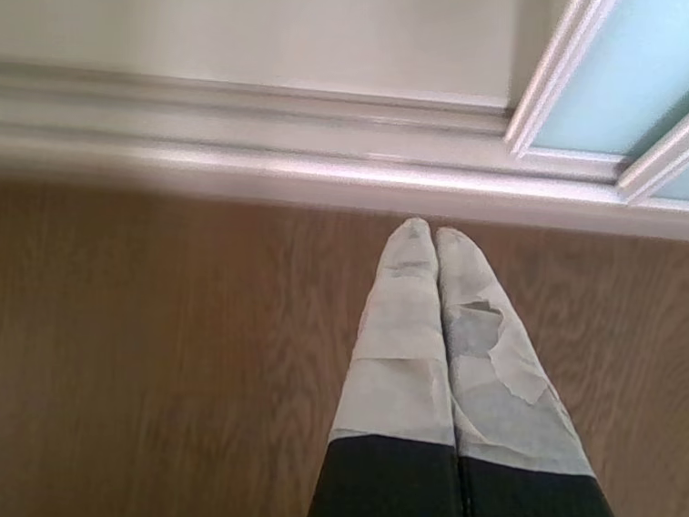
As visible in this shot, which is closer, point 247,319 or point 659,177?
point 659,177

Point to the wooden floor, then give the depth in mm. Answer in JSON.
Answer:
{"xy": [19, 355], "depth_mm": 621}

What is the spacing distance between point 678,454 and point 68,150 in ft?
2.240

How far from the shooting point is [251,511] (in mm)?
577

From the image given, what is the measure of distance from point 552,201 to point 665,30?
22.8 cm

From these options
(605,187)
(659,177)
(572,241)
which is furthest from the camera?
(572,241)

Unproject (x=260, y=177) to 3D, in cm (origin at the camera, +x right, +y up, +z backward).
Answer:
(-8.3, 8.1, -59.8)

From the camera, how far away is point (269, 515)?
22.67 inches

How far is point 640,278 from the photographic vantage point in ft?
1.992

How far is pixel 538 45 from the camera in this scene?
1.919 feet

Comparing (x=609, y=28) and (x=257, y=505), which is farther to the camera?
(x=257, y=505)

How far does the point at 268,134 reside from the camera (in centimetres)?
59.2

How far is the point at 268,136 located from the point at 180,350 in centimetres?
23.7

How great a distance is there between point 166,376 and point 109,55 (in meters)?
0.330

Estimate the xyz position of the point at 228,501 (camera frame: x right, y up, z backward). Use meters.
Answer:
(-0.113, -0.240, -0.581)

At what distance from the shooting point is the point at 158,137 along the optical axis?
0.598m

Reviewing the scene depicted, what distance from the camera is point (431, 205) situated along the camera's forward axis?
0.612 m

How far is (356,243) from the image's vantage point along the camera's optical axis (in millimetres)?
630
